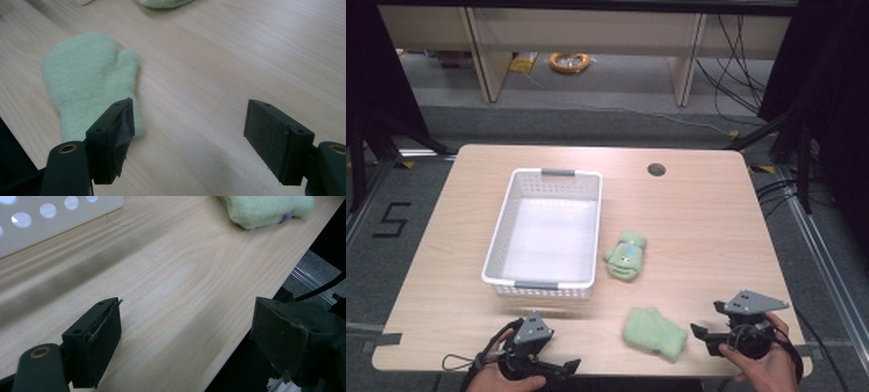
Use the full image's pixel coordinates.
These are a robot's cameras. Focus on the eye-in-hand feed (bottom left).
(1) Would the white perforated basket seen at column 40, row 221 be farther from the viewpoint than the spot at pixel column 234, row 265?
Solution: Nope
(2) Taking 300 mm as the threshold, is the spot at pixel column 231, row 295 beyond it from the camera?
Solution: Nope
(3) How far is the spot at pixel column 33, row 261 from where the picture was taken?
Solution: 11.4 cm
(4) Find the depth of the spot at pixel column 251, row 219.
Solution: 16.0 cm
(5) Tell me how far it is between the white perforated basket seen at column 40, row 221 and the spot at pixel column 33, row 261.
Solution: 2.6 cm
